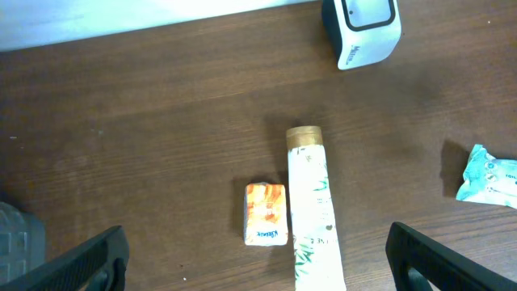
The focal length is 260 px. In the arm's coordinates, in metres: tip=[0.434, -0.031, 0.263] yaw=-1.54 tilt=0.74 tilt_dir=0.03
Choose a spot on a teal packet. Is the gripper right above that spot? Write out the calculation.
Teal packet: at (489, 187)
Spot straight below the gripper: (258, 228)
Offset right in the image ≈ 0.309 m
Offset up in the image ≈ 0.055 m
Image right, in the arm's axes = (cos(yaw), sin(yaw)) = (cos(-1.54), sin(-1.54)) = (0.031, -1.000)
Image up, in the arm's axes = (-sin(yaw), cos(yaw)) = (1.000, 0.031)
Move = offset right × image right + offset up × image up = 0.309 × (0.031, -1.000) + 0.055 × (1.000, 0.031) = (0.065, -0.307) m
Goal = tip + move = (0.434, -0.031) + (0.065, -0.307) = (0.499, -0.338) m
Distance to move = √(0.065² + (-0.307)²) = 0.314 m
Lined up (within 0.02 m)? 0.314 ≥ 0.02, so no
